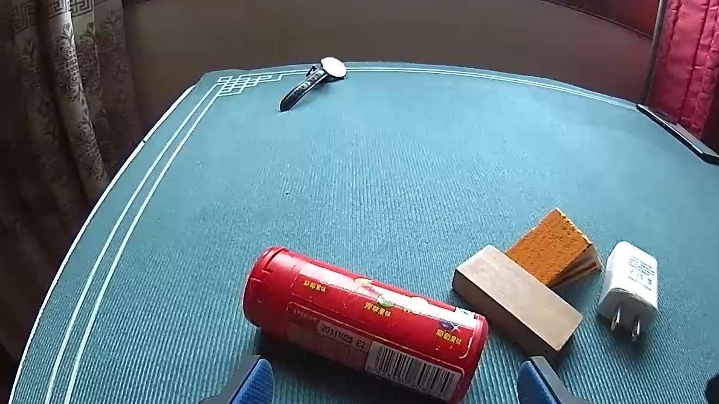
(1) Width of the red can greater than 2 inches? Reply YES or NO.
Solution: NO
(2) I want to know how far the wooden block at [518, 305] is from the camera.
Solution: 5.9 inches
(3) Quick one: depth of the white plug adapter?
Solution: 5.9 inches
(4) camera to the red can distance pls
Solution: 4.7 inches
